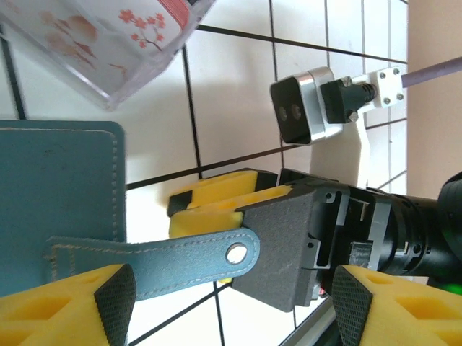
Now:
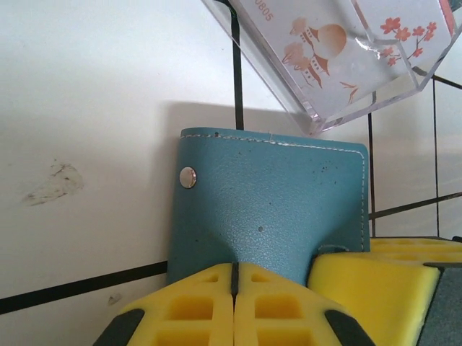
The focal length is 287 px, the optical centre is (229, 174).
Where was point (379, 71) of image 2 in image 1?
[135, 52]
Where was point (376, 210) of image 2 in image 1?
[204, 164]
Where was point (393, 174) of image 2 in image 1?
[223, 132]
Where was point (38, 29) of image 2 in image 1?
out of view
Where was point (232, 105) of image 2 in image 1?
[4, 92]
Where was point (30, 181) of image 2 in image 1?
out of view
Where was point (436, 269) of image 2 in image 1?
moved
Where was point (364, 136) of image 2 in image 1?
[182, 103]
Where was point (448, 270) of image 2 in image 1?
moved
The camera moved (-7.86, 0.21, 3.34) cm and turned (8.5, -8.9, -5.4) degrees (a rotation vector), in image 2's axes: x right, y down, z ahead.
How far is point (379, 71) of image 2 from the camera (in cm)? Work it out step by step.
In image 1: (135, 52)
Lens distortion: small
With the camera's turn undone = (135, 52) rotated by (-8.5, 8.9, 5.4) degrees = (195, 97)
Parallax in x = 195 - 379 = -184 px
Pixels from centre = 195 - 229 = -34 px
Depth = (focal length · move right - pixels from centre · move ahead) / parallax = (287 · (-7.86) - (-34) · 3.34) / (-184) = (-2255.82 - (-113.56)) / (-184) = -2142.26 / (-184) = 11.6 cm
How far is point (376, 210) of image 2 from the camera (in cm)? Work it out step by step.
In image 1: (204, 164)
Lens distortion: small
With the camera's turn undone = (204, 164) rotated by (-8.5, 8.9, 5.4) degrees = (248, 207)
Parallax in x = 248 - 376 = -128 px
Pixels from centre = 248 - 229 = 19 px
Depth = (focal length · move right - pixels from centre · move ahead) / parallax = (287 · (-7.86) - 19 · 3.34) / (-128) = (-2255.82 - 63.46) / (-128) = -2319.28 / (-128) = 18.1 cm
